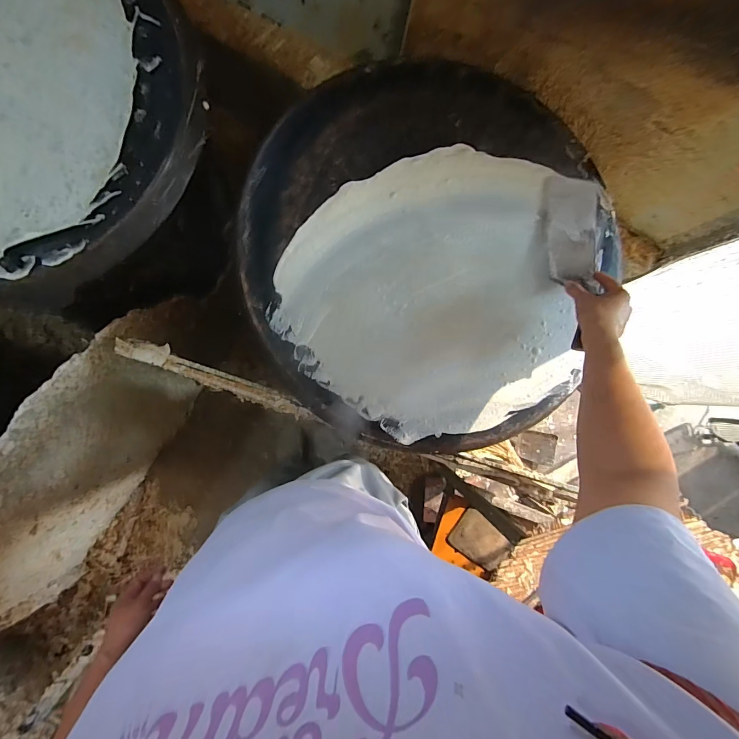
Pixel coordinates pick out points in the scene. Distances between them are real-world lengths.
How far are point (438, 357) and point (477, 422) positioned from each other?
12.0 centimetres

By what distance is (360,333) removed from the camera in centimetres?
54.2

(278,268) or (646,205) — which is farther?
(646,205)

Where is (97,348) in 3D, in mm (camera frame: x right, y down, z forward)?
(-480, -37, 630)

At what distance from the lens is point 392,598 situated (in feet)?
0.699

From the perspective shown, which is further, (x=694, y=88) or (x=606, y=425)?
(x=694, y=88)

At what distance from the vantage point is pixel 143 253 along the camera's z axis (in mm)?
629

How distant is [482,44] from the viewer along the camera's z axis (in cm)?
64.3

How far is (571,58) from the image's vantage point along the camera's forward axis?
0.600 m

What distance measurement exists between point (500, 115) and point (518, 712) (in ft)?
2.394

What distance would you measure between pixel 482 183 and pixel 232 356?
0.976m

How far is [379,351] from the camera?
1.782 ft

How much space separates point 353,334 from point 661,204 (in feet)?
2.571

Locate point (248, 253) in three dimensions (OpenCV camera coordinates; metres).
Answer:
(-0.182, -0.174, 0.533)

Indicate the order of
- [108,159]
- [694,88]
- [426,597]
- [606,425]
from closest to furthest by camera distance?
[426,597], [606,425], [108,159], [694,88]

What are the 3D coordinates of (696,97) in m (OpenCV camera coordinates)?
(0.539, -0.449, 0.587)

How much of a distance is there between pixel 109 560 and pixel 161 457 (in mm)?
322

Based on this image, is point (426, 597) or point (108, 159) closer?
point (426, 597)

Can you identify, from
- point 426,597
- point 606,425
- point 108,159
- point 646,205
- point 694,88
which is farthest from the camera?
point 646,205

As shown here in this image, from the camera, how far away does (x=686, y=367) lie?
109.9 cm

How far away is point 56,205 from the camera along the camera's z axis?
0.491 m

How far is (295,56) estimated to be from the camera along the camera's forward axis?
786 mm

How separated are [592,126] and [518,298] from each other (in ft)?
1.444
